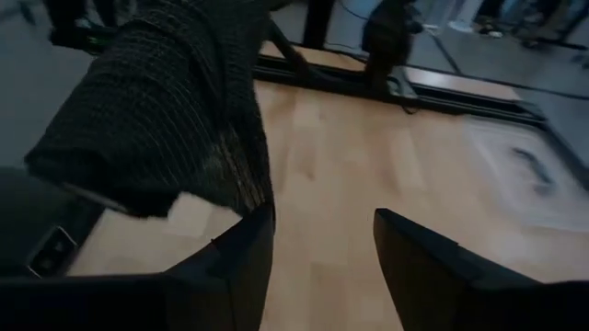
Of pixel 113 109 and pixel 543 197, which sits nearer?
pixel 113 109

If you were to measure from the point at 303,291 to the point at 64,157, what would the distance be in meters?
0.278

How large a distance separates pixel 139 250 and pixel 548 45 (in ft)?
16.390

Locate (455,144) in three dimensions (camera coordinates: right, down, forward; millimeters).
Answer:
(290, -41, 544)

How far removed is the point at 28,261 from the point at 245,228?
0.279 metres

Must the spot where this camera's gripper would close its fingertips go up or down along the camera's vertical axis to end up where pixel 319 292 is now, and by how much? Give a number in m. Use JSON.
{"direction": "down", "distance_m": 0.116}

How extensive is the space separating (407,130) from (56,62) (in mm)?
2221

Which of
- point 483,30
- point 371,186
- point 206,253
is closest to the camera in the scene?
point 206,253

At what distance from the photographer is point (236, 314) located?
0.206 ft

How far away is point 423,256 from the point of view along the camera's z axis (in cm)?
7.2

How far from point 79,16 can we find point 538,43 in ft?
15.703

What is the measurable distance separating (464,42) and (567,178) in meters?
3.501

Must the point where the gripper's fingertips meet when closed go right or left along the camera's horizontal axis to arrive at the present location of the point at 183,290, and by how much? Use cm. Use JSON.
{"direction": "left", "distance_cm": 2.6}

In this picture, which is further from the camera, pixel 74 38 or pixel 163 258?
pixel 74 38

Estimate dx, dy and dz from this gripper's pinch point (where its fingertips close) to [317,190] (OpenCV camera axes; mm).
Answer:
(19, 14, 308)

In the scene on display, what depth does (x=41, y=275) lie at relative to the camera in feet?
0.866

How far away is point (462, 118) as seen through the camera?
610 mm

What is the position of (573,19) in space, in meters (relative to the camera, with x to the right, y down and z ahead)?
(3.308, -1.761, 3.541)

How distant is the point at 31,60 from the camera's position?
1.819 metres

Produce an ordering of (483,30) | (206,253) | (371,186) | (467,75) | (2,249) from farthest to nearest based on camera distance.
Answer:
(483,30), (467,75), (371,186), (2,249), (206,253)

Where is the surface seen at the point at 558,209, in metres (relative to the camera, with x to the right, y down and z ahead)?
(0.411, 0.066, 0.464)

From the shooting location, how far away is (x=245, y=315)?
7.0cm

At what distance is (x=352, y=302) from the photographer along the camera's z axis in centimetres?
31.6

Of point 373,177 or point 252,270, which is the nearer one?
point 252,270

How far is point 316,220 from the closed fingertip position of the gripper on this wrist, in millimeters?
279

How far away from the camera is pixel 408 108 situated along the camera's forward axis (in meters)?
0.603

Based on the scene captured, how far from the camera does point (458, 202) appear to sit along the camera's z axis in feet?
1.454
